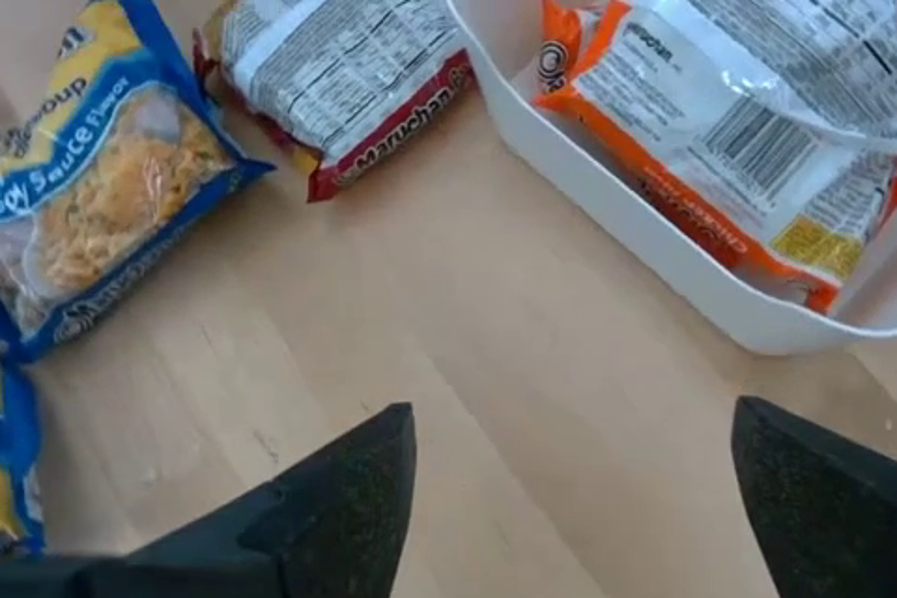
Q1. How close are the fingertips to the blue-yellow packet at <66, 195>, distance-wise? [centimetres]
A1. 26.1

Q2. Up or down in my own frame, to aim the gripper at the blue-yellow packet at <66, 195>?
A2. up

